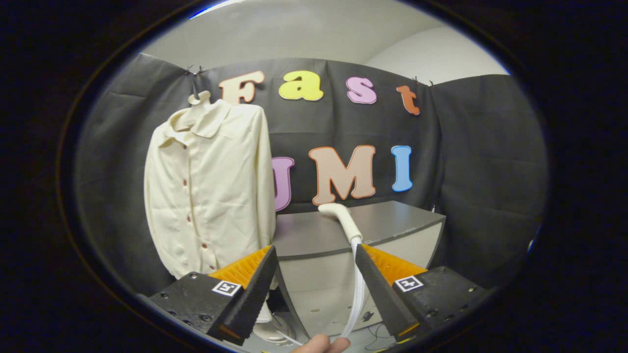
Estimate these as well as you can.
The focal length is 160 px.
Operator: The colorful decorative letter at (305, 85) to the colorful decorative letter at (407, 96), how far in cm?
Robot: 70.5
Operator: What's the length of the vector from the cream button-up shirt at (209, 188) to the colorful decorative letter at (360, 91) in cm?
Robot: 92.2
